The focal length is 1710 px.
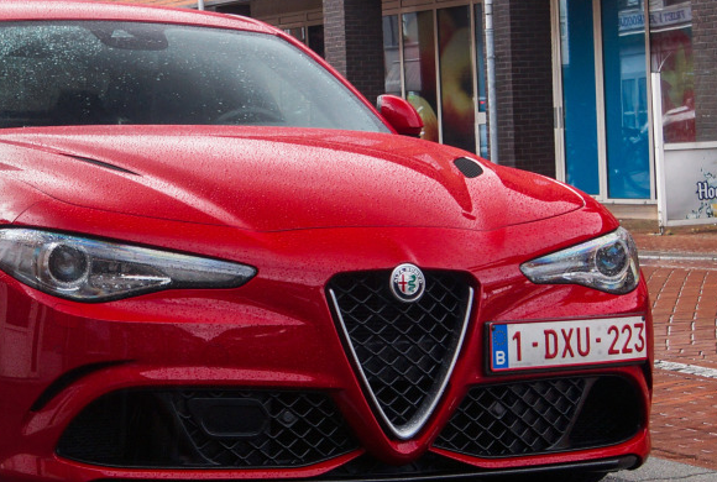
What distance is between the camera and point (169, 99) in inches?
225

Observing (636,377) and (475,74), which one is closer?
(636,377)

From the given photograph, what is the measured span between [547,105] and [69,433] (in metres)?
16.3

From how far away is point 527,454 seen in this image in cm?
484

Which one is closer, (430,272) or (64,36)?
(430,272)

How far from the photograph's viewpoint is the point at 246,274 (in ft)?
14.5

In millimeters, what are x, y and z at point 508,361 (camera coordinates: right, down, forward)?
(400, 323, 4676)

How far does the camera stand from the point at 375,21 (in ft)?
75.1

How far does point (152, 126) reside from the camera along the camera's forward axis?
5.42 meters

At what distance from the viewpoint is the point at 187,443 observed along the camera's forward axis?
4473mm

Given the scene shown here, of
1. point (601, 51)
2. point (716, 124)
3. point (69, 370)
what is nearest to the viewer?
point (69, 370)

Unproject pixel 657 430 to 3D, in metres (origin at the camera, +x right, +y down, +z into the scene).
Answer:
(1.13, 0.72, 6.71)

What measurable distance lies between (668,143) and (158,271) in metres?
14.0

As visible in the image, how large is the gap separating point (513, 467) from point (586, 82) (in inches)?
656

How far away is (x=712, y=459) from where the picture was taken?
6.13 m

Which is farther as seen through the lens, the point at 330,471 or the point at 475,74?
the point at 475,74

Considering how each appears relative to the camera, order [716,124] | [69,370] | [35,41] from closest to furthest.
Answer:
[69,370] < [35,41] < [716,124]

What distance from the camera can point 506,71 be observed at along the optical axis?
20.0m

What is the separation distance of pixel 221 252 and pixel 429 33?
1974 cm

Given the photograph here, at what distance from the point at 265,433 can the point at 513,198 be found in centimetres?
108

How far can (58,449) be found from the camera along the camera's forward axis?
4.48 metres

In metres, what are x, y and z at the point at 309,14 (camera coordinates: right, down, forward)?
(-0.75, -3.50, 26.41)

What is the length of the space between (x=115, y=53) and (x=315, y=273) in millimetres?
1747
